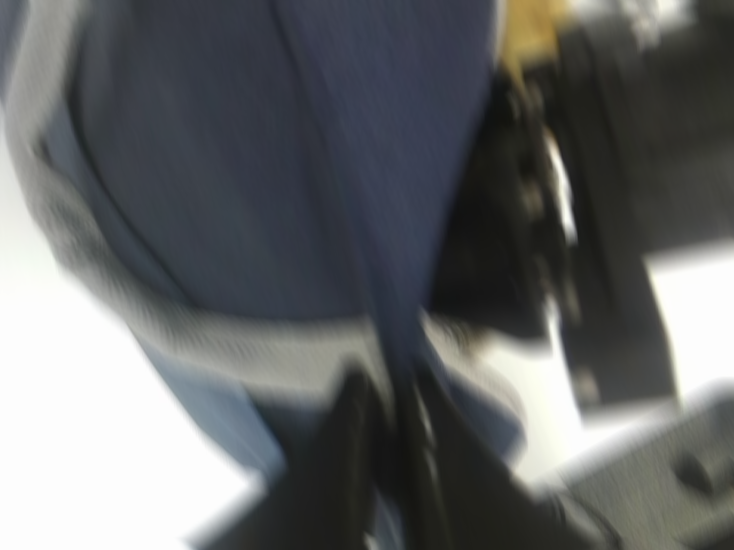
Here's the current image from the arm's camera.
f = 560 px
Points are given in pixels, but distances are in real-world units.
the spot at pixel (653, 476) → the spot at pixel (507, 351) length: 1.250 metres
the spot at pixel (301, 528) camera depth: 0.064 metres
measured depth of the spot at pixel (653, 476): 1.352 metres
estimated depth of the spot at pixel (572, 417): 0.371 metres
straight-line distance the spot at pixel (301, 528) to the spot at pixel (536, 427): 0.330 metres
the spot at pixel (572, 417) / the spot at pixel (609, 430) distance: 0.032 metres
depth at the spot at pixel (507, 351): 0.353 metres
